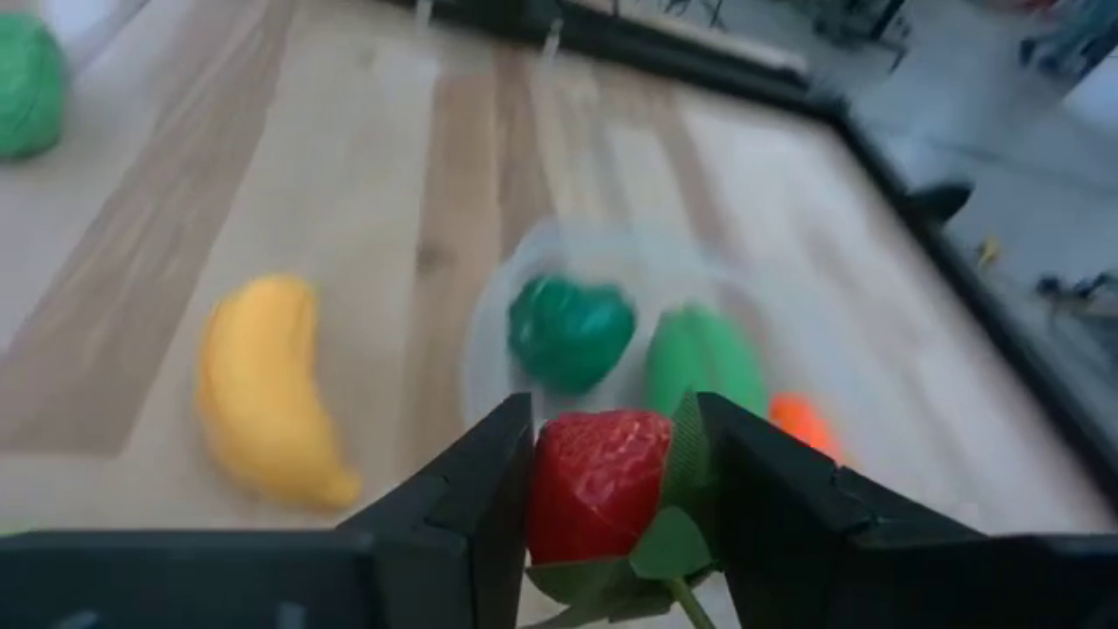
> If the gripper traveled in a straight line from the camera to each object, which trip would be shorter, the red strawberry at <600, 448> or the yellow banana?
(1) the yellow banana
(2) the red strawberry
2
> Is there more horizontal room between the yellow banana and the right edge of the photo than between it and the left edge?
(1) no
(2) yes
2
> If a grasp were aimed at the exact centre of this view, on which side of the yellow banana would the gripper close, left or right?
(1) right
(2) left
1
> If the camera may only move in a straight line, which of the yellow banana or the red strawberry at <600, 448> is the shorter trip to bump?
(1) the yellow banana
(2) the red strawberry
2
